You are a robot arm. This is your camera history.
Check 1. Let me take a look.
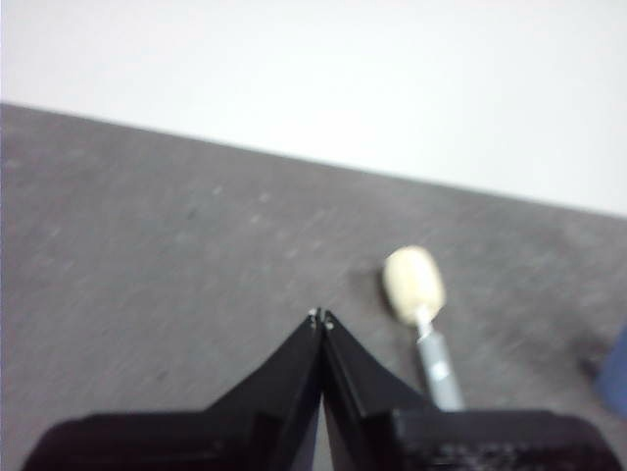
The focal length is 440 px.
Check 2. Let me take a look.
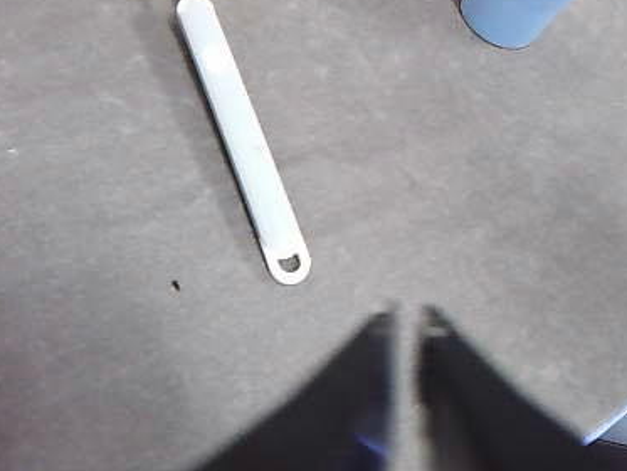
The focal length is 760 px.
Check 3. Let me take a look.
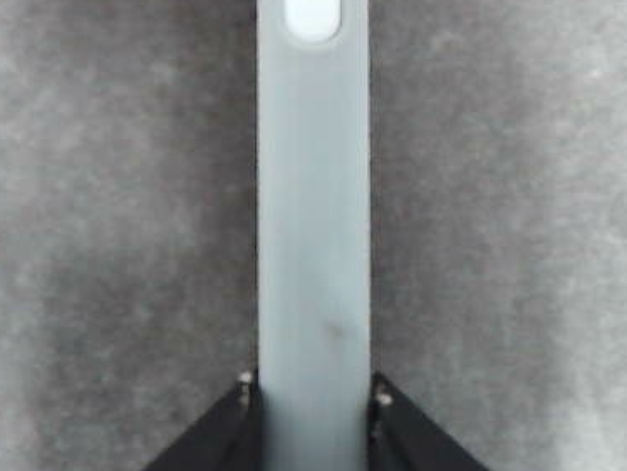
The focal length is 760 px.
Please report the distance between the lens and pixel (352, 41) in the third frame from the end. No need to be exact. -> 71cm.
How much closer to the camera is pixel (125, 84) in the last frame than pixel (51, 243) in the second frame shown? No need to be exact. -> 20cm.
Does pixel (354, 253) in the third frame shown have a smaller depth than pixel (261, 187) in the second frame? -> Yes.
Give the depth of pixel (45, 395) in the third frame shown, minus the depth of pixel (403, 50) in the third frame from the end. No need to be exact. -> -59cm.
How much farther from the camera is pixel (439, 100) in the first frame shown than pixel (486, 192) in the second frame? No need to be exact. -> 36cm.
